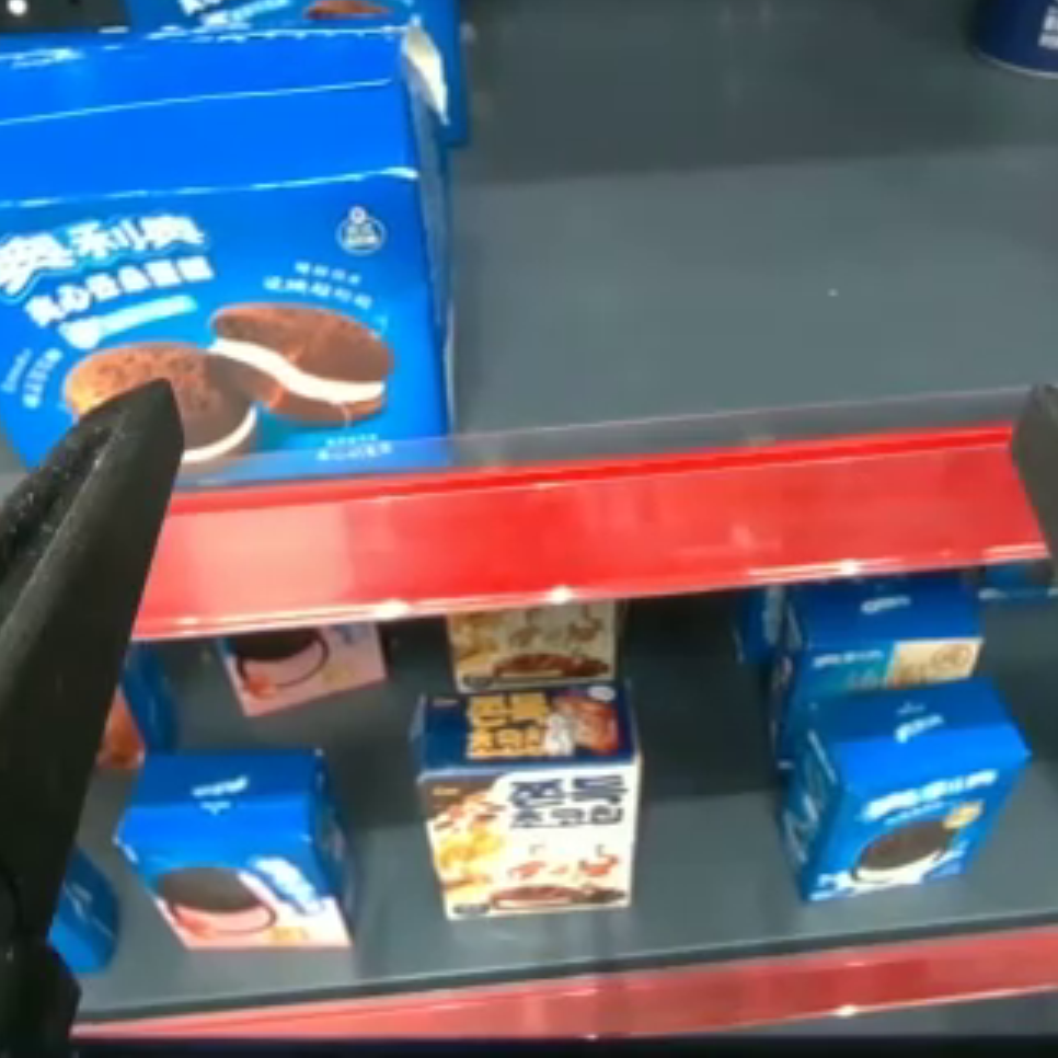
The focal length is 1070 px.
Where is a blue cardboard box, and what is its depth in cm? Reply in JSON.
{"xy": [911, 760], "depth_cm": 53.4}
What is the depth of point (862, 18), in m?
0.464
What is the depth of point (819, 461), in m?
0.291
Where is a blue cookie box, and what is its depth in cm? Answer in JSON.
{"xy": [70, 231], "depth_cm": 22.5}
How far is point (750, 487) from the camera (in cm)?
29.3
